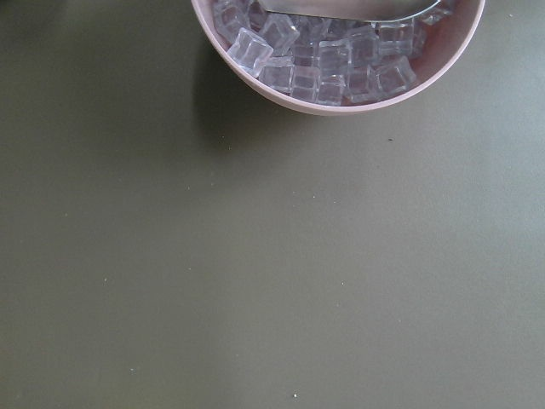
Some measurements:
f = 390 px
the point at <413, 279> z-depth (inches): 13.4
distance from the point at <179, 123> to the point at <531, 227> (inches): 12.7
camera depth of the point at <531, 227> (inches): 13.7
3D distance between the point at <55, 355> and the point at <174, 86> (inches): 9.6
